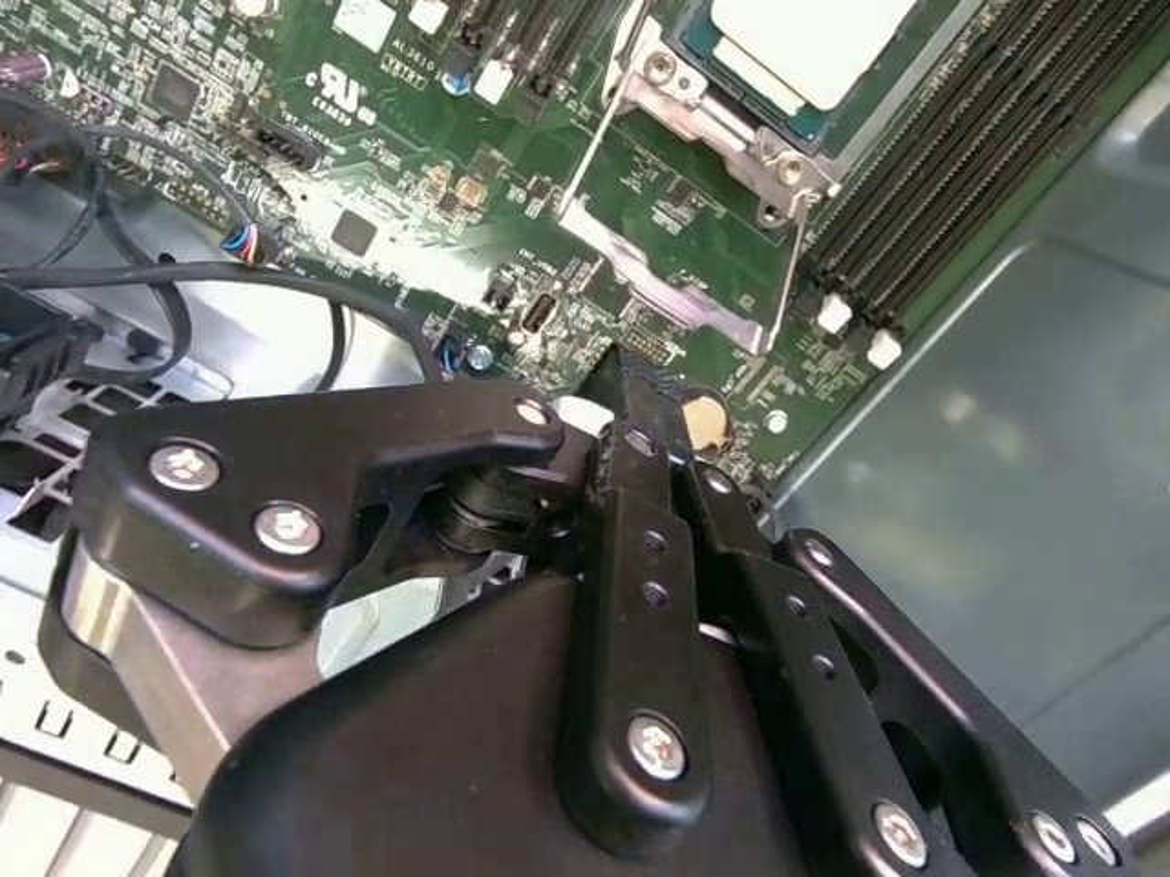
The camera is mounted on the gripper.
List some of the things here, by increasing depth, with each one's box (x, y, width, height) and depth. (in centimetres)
- black cable: [77, 126, 177, 99], 20.2 cm
- black cable: [33, 161, 73, 106], 20.4 cm
- green motherboard: [0, 0, 1170, 482], 20.6 cm
- black cable: [79, 194, 115, 192], 21.6 cm
- black cable: [314, 301, 35, 92], 24.3 cm

